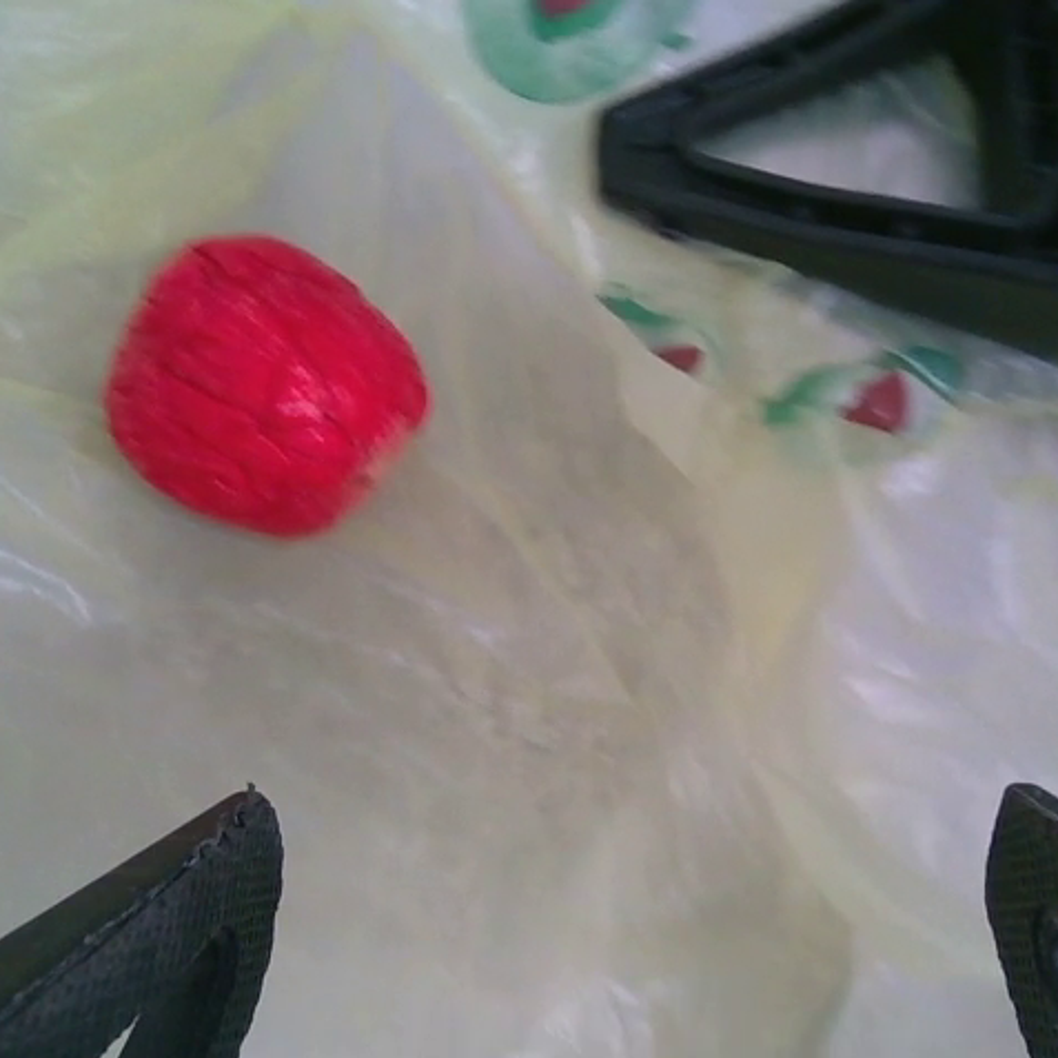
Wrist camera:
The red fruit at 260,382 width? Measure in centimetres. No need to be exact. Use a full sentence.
The red fruit at 260,382 is approximately 6 cm in width.
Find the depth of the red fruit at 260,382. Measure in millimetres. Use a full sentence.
The estimated depth of the red fruit at 260,382 from the camera is 182 mm.
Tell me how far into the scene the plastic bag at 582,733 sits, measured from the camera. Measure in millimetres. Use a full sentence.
In camera coordinates, the plastic bag at 582,733 has a depth of 243 mm.
